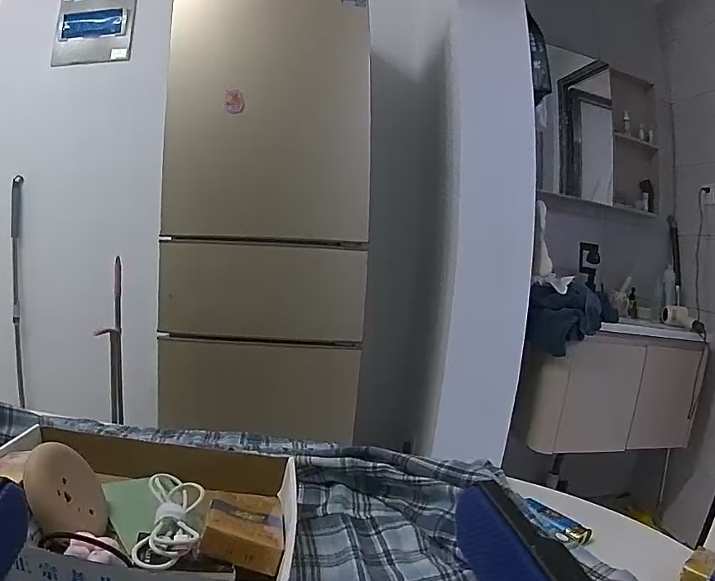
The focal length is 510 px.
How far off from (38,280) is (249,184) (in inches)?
39.72

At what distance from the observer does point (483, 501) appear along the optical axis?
0.338ft

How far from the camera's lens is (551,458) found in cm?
185.3

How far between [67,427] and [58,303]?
142.5 cm

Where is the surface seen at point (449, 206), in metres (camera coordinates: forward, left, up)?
(1.445, -0.271, 0.241)

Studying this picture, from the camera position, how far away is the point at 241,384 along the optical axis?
1248mm

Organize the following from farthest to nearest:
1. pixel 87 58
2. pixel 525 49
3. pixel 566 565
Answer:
1. pixel 87 58
2. pixel 525 49
3. pixel 566 565

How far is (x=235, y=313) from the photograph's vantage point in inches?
48.61

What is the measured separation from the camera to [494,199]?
4.510 ft

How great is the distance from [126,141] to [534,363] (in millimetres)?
1554

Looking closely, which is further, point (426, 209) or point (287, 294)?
point (426, 209)

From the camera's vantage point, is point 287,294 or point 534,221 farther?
point 534,221

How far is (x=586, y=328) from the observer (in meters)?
1.376

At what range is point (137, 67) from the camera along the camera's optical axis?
63.57 inches

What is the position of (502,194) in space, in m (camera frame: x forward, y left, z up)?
(1.376, -0.415, 0.269)

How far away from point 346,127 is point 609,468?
5.884 feet

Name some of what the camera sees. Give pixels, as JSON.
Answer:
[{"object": "blue battery pack", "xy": [558, 522]}]

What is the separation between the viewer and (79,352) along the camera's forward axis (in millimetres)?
1650
